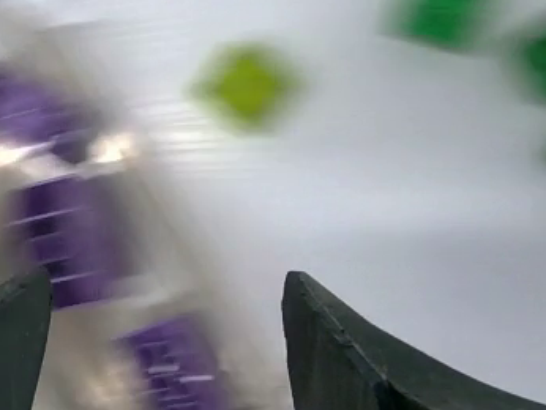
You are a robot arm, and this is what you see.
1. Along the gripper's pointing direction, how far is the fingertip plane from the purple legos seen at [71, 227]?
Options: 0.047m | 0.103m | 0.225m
0.103m
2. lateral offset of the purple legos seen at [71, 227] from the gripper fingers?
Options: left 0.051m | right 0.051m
left 0.051m
